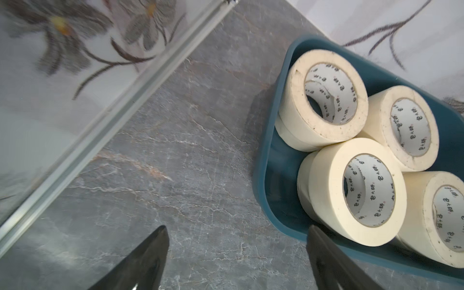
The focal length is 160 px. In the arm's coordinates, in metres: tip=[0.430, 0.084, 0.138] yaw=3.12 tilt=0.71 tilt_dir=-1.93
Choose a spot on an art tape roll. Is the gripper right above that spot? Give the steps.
Art tape roll: at (322, 79)
Where the gripper would land: (208, 201)
Gap right in the picture ≈ 0.154 m
Gap up in the picture ≈ 0.162 m
Picture right, in the arm's axes = (cos(yaw), sin(yaw)) = (cos(3.12), sin(3.12)) = (-1.000, 0.022)
Picture up, in the arm's axes = (-sin(yaw), cos(yaw)) = (-0.022, -1.000)
Move = gap right × picture right + gap up × picture up = 0.154 × (-1.000, 0.022) + 0.162 × (-0.022, -1.000) = (-0.158, -0.159) m
Goal = tip + move = (0.430, 0.084) + (-0.158, -0.159) = (0.272, -0.075) m
Length of the move = √((-0.158)² + (-0.159)²) = 0.224 m
Lined up (within 0.02 m)? 0.224 ≥ 0.02, so no
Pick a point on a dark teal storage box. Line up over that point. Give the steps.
Dark teal storage box: at (279, 160)
Where the gripper would land: (208, 201)
Gap right in the picture ≈ 0.112 m
Gap up in the picture ≈ 0.055 m
Picture right, in the arm's axes = (cos(yaw), sin(yaw)) = (cos(3.12), sin(3.12)) = (-1.000, 0.022)
Picture up, in the arm's axes = (-sin(yaw), cos(yaw)) = (-0.022, -1.000)
Move = gap right × picture right + gap up × picture up = 0.112 × (-1.000, 0.022) + 0.055 × (-0.022, -1.000) = (-0.113, -0.053) m
Goal = tip + move = (0.430, 0.084) + (-0.113, -0.053) = (0.317, 0.031) m
Length of the move = √((-0.113)² + (-0.053)²) = 0.125 m
Lined up already (within 0.02 m)? 0.125 ≥ 0.02, so no
